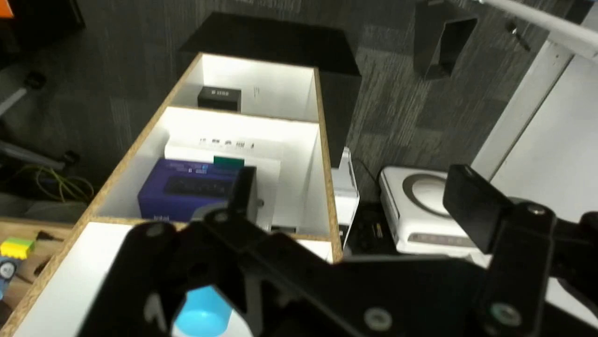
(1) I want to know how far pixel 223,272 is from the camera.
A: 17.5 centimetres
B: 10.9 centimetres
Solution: B
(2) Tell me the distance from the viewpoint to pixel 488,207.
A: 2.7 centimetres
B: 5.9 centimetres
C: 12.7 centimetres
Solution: C
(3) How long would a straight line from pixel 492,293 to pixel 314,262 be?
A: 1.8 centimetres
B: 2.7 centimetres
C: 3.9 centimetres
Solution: C
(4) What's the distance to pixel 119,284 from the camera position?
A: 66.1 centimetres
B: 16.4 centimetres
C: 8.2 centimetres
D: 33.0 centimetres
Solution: C
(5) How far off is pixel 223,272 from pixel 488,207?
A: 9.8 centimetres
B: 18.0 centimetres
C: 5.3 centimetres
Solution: A
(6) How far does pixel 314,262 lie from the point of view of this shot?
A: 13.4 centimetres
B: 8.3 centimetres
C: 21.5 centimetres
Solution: B
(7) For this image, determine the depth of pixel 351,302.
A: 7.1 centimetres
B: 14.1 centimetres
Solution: A
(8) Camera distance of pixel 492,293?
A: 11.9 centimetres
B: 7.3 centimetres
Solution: B
